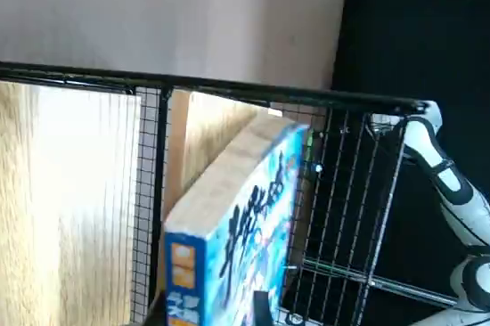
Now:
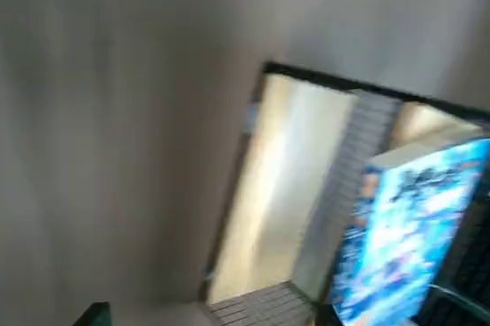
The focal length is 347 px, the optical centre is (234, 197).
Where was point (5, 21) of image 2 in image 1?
out of view
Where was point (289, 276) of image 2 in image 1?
hidden
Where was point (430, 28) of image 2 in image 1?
[257, 3]
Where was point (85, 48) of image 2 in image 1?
out of view
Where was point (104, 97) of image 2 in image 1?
out of view
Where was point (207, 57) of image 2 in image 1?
out of view
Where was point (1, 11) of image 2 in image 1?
out of view
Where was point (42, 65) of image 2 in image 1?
out of view
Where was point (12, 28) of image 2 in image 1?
out of view
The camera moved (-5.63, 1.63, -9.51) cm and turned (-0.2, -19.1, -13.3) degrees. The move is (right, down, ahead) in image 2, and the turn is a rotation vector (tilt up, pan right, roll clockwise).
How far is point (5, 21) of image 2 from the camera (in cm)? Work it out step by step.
In image 1: out of view, so can't triangulate
Estimated depth ≈ 20.9 cm
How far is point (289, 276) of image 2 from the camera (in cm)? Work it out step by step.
In image 1: hidden, so can't triangulate
Estimated depth ≈ 59.3 cm
